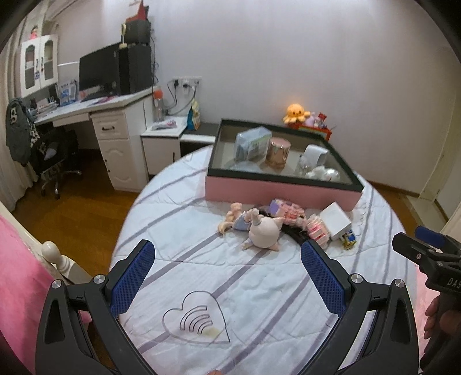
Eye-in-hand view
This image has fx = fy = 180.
<question>To spot the white charger near the beginning of an edge-to-edge sweep of the photo, should the sweep begin at the left or right edge?
(A) right
(B) left</question>
<answer>(A)</answer>
<question>Cutting the print down the middle and keeping only the left piece, would you still have most of the white charger?
(A) no
(B) yes</question>
<answer>(A)</answer>
